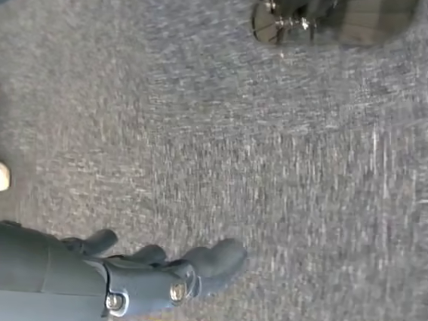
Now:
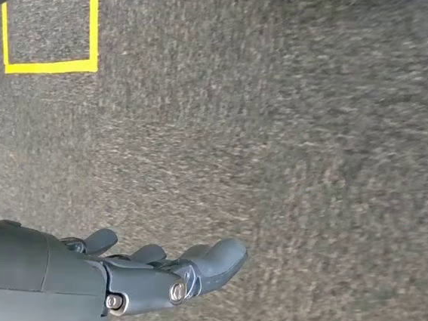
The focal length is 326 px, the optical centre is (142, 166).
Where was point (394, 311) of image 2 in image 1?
out of view
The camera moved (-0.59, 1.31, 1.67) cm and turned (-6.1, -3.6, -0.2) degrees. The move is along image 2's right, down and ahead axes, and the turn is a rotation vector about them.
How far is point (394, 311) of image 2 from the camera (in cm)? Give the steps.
Match in image 1: out of view, so can't triangulate
Depth ≈ 39.9 cm
